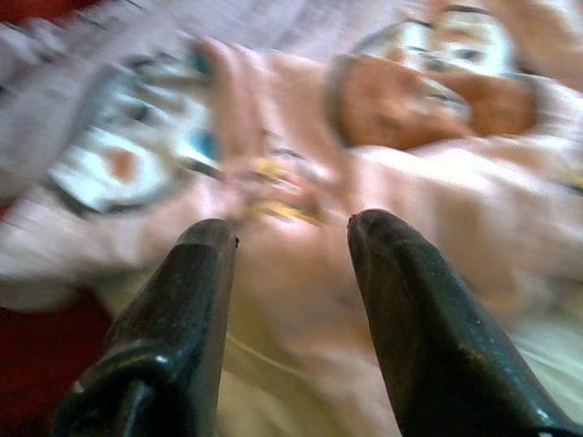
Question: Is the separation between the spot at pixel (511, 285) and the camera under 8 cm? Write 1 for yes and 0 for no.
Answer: 0

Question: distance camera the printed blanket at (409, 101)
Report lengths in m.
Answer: The printed blanket at (409, 101) has a depth from the camera of 0.290 m.

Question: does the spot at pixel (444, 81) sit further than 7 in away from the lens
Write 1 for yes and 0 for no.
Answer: 1

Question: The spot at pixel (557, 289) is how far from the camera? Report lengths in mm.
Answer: Seen from the camera, the spot at pixel (557, 289) lies at a depth of 259 mm.

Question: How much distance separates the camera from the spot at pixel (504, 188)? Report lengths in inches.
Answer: From the lens, the spot at pixel (504, 188) is about 7.7 in away.

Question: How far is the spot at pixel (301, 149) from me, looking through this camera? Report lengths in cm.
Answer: The z-distance from the camera to the spot at pixel (301, 149) is 29.0 cm.

